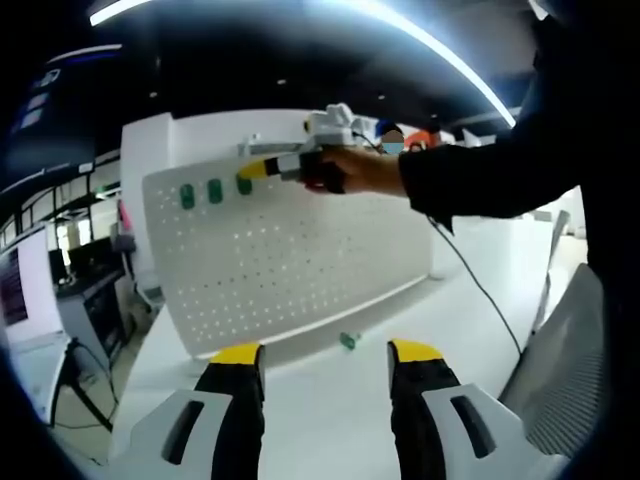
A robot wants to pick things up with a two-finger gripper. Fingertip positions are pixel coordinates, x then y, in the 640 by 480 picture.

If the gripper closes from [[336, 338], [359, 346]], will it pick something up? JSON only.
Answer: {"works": true}

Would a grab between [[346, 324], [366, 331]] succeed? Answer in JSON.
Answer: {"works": false, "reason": "misses"}

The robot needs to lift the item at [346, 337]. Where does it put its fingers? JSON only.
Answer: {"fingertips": [[332, 336], [364, 348]]}

